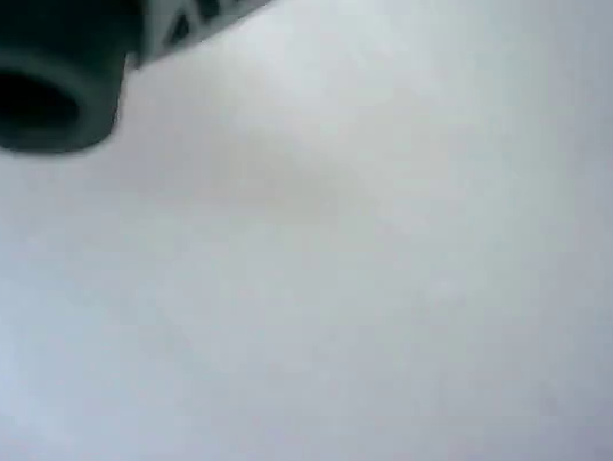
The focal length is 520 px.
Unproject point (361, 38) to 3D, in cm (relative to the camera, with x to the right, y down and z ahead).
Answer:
(1.4, -4.9, 12.9)

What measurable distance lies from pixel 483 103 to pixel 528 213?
0.039m

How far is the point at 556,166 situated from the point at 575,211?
0.057 feet

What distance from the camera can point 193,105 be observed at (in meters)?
0.140

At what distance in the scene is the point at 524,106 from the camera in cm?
13.8

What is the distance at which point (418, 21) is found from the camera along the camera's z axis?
4.99 inches

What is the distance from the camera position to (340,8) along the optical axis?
12.6 centimetres

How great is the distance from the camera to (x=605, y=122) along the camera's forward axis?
0.140m

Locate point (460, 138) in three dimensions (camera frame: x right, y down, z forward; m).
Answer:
(0.043, -0.025, 0.143)

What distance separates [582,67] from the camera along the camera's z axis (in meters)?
0.132

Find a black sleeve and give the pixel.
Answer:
[25,95]

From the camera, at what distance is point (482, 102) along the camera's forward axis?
13.8 centimetres

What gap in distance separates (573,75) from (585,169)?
2.8 cm

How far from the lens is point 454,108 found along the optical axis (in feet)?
0.456
